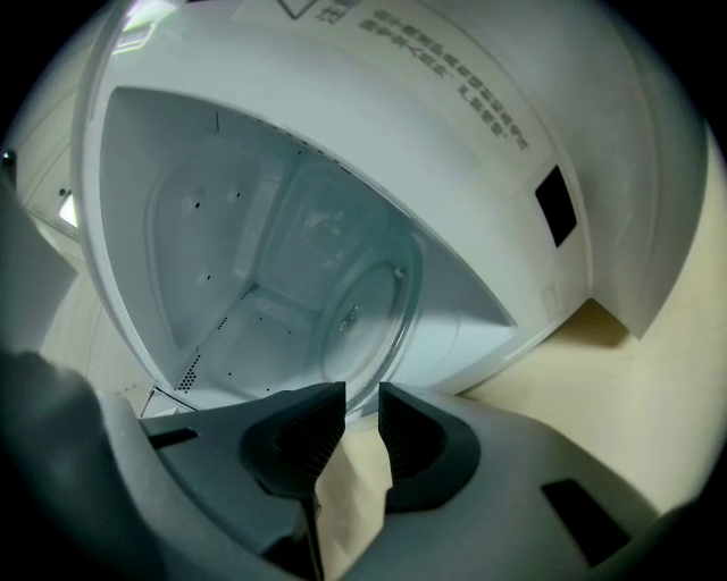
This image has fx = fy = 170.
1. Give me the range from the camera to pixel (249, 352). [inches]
The range from the camera to pixel (249, 352) is 10.1 inches.
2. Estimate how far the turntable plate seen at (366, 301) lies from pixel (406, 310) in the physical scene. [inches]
A straight line from pixel (406, 310) to the turntable plate seen at (366, 301) would be 3.3 inches long.
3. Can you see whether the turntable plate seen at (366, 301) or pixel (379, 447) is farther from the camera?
Measured from the camera, the farther of the turntable plate seen at (366, 301) and pixel (379, 447) is the turntable plate seen at (366, 301).
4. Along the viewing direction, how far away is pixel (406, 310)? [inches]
Along the camera's viewing axis, pixel (406, 310) is 5.6 inches out.
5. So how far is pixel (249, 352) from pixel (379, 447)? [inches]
The Euclidean distance from pixel (249, 352) to pixel (379, 447) measures 9.7 inches.
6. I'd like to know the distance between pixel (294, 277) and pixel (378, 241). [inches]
distance from pixel (294, 277) to pixel (378, 241) is roughly 7.5 inches
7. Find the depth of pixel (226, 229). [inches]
Measured from the camera, pixel (226, 229) is 7.1 inches away.
